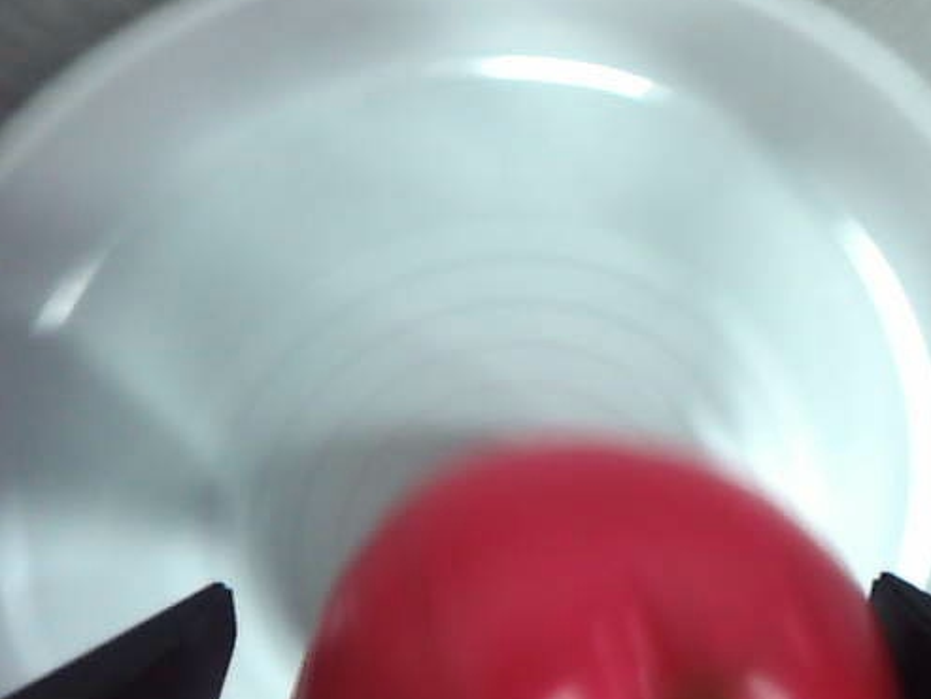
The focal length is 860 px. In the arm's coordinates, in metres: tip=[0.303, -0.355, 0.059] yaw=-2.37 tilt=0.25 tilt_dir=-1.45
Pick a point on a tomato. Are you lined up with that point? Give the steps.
Tomato: pixel (599, 660)
Spot straight below the gripper: (562, 602)
Offset right in the picture ~ 0.001 m
Offset up in the picture ~ 0.001 m
Picture right, in the arm's axes = (cos(yaw), sin(yaw)) = (cos(-2.37), sin(-2.37)) = (-0.717, -0.697)
Picture up, in the arm's axes = (-sin(yaw), cos(yaw)) = (0.697, -0.717)
Move = offset right * picture right + offset up * picture up = 0.001 * (-0.717, -0.697) + 0.001 * (0.697, -0.717) = (0.000, -0.001) m
Goal = tip + move = (0.303, -0.355) + (0.000, -0.001) = (0.303, -0.356) m
Distance to move = sqrt(0.000**2 + (-0.001)**2) = 0.001 m
Lined up (within 0.02 m)? 0.001 < 0.02, so yes
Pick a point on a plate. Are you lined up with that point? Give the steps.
Plate: pixel (507, 225)
Spot straight below the gripper: (562, 602)
Offset right in the picture ~ -0.005 m
Offset up in the picture ~ 0.054 m
Picture right, in the arm's axes = (cos(yaw), sin(yaw)) = (cos(-2.37), sin(-2.37)) = (-0.717, -0.697)
Picture up, in the arm's axes = (-sin(yaw), cos(yaw)) = (0.697, -0.717)
Move = offset right * picture right + offset up * picture up = -0.005 * (-0.717, -0.697) + 0.054 * (0.697, -0.717) = (0.041, -0.035) m
Goal = tip + move = (0.303, -0.355) + (0.041, -0.035) = (0.344, -0.390) m
Distance to move = sqrt(0.041**2 + (-0.035)**2) = 0.054 m
Lined up (within 0.02 m)? 0.054 >= 0.02, so no
